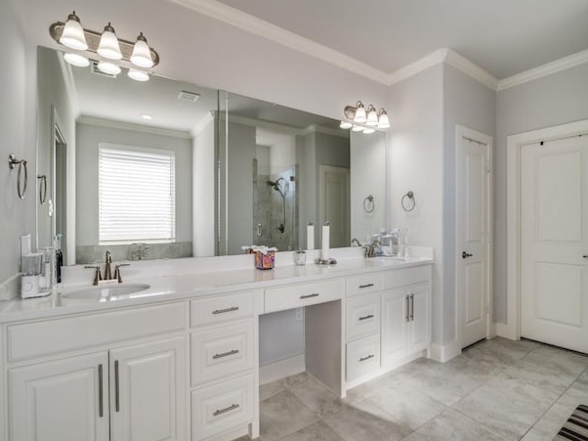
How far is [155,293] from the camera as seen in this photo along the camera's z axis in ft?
4.65

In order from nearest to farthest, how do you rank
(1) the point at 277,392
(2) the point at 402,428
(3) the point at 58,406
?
(3) the point at 58,406 → (2) the point at 402,428 → (1) the point at 277,392

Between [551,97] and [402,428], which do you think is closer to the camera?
[402,428]

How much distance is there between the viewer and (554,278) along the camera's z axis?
2.92 metres

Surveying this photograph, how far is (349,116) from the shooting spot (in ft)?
9.27

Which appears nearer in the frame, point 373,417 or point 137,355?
point 137,355

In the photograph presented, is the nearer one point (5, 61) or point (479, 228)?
point (5, 61)

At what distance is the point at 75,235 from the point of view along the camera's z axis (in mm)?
1699

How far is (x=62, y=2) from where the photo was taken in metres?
1.66

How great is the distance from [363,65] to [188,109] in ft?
5.83

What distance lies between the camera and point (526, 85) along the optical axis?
10.0 ft

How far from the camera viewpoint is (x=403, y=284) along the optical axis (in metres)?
2.48

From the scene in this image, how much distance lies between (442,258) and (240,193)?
6.12ft

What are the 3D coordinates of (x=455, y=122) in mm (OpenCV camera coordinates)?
(1521, -918, 2794)

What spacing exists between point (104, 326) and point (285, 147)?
1.73m

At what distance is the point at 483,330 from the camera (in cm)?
309

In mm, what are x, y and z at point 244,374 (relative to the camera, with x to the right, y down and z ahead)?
(-274, 858, 1676)

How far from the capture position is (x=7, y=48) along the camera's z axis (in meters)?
1.33

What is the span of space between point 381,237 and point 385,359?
1.14 metres

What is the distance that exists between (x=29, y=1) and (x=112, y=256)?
1394mm

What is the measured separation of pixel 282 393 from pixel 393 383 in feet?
2.79

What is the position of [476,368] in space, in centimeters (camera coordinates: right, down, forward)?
(155, 125, 250)

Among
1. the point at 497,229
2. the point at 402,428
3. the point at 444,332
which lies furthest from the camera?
the point at 497,229
